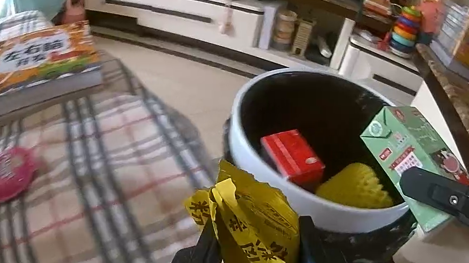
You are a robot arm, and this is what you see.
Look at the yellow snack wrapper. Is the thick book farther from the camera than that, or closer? Farther.
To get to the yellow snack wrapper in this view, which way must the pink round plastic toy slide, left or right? Right.
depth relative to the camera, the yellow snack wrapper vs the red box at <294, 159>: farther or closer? Closer.
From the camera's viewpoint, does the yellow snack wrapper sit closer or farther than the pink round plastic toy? Closer.
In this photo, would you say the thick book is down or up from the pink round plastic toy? Up.
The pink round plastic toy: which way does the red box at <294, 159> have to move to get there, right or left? Left.
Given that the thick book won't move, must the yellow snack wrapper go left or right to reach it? Left.
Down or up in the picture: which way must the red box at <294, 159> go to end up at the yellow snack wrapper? Down.
